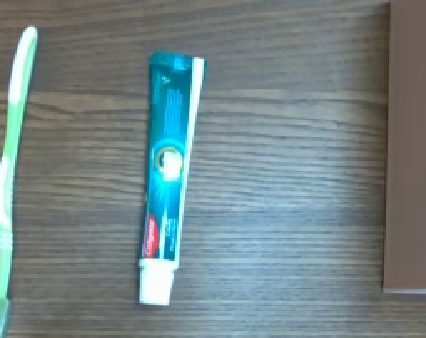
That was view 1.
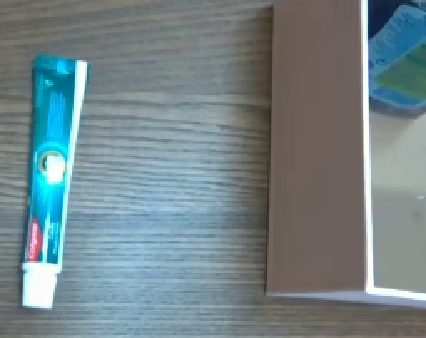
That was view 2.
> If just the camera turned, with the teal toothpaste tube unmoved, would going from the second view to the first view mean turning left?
Yes.
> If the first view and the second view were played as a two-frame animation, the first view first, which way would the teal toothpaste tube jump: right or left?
Left.
